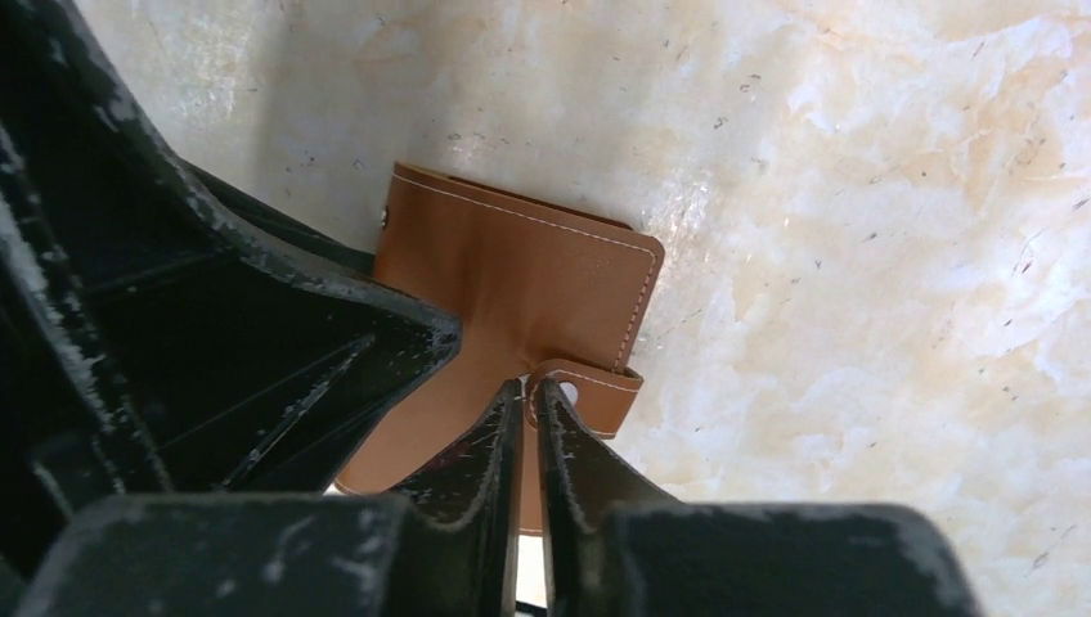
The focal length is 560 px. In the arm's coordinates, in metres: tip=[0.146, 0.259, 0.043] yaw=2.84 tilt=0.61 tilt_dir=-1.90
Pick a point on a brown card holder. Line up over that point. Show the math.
Brown card holder: pixel (535, 269)
Going straight down, the gripper lands at: (531, 369)
Offset right in the image ~ 0.001 m
Offset up in the image ~ 0.030 m
Image right, in the arm's axes = (cos(yaw), sin(yaw)) = (cos(2.84), sin(2.84)) = (-0.955, 0.297)
Image up, in the arm's axes = (-sin(yaw), cos(yaw)) = (-0.297, -0.955)
Move = offset right * image right + offset up * image up = 0.001 * (-0.955, 0.297) + 0.030 * (-0.297, -0.955) = (-0.010, -0.028) m
New position = tip + move = (0.146, 0.259) + (-0.010, -0.028) = (0.136, 0.231) m
Length of the move = sqrt((-0.010)**2 + (-0.028)**2) = 0.030 m
Lined up already (within 0.02 m)? 0.030 >= 0.02, so no
